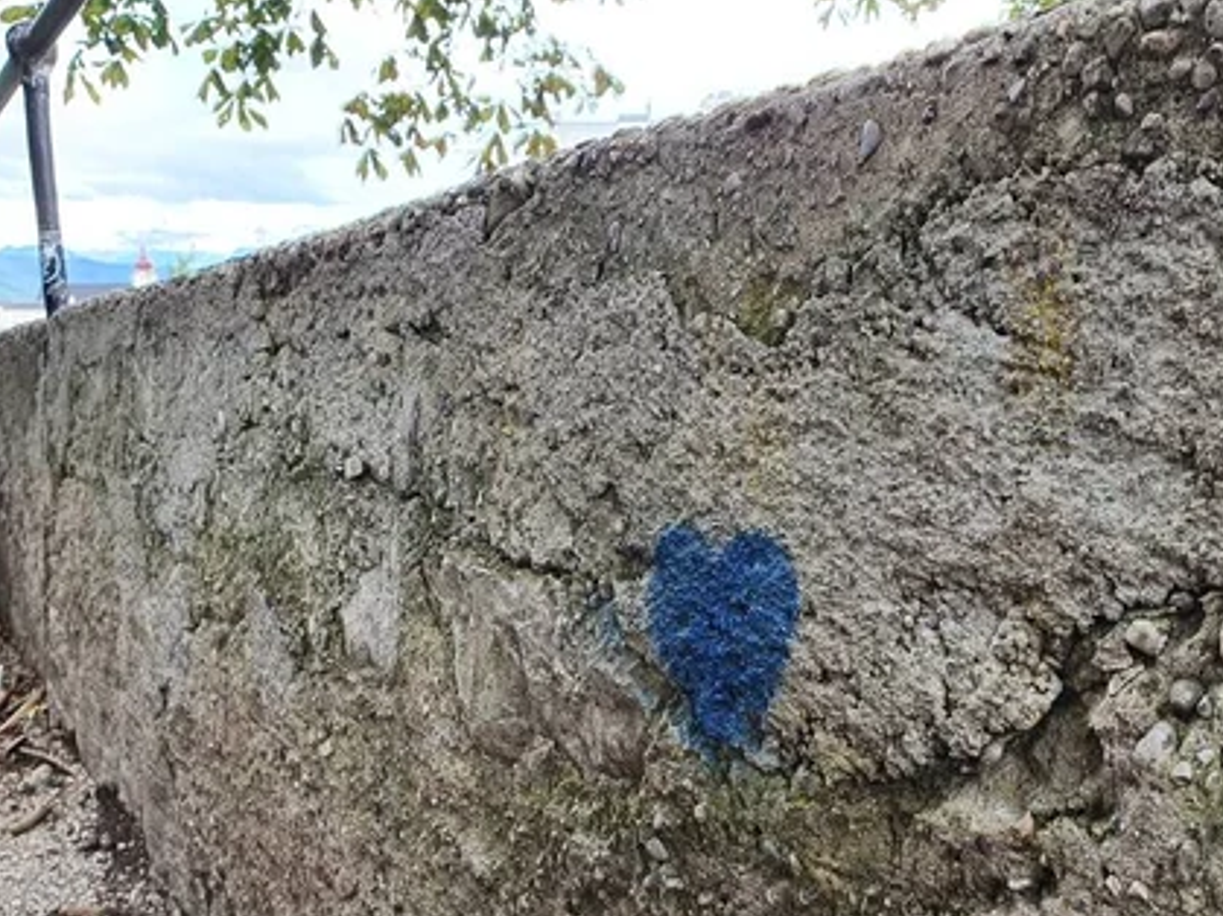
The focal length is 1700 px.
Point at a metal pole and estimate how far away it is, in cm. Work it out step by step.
Pixel: (42, 164)
Opposite edges: (24, 24), (56, 310)
Size in pixels = √((56 − 24)² + (310 − 24)²) = 288 px
Real size ≈ 45.5 cm
Distance = focal length × real size / size in pixels = 1700 × 45.5 / 288 = 268.6 cm
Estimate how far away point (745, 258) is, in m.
1.268
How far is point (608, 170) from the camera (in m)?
1.353
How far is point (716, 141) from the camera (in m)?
1.288
